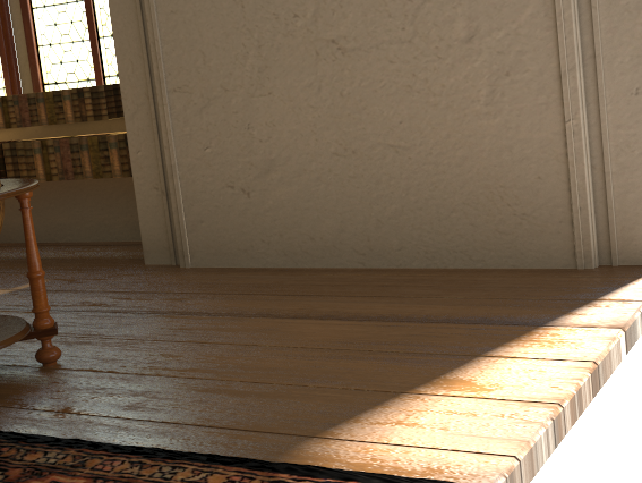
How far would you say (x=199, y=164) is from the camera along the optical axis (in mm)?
7445

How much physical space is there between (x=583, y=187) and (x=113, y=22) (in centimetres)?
383

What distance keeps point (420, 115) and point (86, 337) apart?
249 cm

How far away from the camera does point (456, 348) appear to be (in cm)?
485

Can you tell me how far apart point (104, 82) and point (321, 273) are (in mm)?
3308

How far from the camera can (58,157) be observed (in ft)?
28.3

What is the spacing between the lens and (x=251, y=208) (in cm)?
729

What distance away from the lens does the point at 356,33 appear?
657 cm

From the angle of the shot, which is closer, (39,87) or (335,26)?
(335,26)

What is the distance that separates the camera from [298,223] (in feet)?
23.4

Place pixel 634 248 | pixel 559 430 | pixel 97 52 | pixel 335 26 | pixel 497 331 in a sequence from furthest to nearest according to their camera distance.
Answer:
pixel 97 52, pixel 335 26, pixel 634 248, pixel 497 331, pixel 559 430

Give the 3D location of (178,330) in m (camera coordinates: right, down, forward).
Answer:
(-0.82, 0.51, 5.85)

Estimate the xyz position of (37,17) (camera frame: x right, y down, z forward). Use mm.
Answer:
(-2607, -2062, 9258)

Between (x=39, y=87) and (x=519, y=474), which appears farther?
(x=39, y=87)

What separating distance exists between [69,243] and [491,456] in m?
6.77

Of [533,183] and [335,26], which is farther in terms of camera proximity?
[335,26]

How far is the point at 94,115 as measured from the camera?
8.32 meters

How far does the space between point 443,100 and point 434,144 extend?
0.97ft

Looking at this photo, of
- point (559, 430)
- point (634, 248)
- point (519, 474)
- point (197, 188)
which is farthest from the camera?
point (197, 188)

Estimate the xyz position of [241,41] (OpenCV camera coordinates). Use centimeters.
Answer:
(-56, -141, 703)

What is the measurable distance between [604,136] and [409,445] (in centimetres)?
295

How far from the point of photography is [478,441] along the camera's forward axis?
3709 mm

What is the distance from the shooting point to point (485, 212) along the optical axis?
20.9 ft
